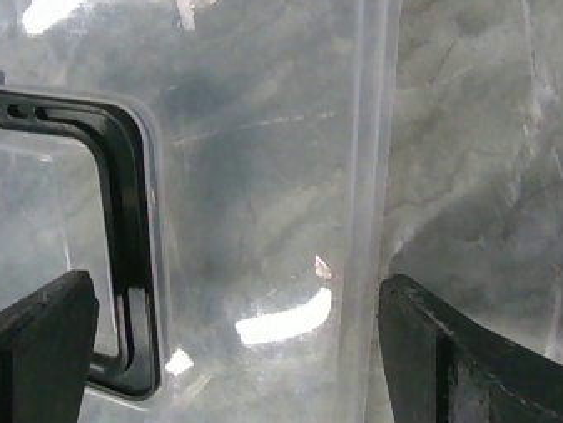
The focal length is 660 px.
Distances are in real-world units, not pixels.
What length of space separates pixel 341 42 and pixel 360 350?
0.244 ft

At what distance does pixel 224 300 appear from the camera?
0.173m

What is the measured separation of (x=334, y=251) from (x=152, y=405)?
0.086m

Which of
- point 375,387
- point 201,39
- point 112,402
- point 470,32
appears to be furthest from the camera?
point 112,402

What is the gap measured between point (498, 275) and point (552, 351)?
0.83 inches

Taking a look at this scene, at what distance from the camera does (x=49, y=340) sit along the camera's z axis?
115 millimetres

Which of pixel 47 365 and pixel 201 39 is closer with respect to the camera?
pixel 47 365

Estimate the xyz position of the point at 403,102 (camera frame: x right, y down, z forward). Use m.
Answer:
(0.025, -0.022, 0.134)

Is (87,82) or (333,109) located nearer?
(333,109)

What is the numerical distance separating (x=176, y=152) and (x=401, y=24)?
0.063 meters

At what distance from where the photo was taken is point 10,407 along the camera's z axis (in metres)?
0.097

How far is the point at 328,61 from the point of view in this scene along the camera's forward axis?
0.137m

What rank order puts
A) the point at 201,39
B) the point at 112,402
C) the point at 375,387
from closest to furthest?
the point at 201,39 → the point at 375,387 → the point at 112,402

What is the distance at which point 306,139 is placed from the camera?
146 mm

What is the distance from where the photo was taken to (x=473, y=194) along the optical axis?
0.447ft

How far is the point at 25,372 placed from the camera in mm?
104

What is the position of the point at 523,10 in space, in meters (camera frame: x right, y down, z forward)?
(0.044, -0.036, 0.119)

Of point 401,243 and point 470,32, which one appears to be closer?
point 470,32

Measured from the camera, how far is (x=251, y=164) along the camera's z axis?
153 mm

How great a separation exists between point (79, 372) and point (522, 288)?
9.4cm

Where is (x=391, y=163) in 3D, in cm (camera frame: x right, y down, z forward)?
(2.3, -1.0, 14.0)

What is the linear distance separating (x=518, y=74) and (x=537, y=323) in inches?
2.12

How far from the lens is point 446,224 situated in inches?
5.55
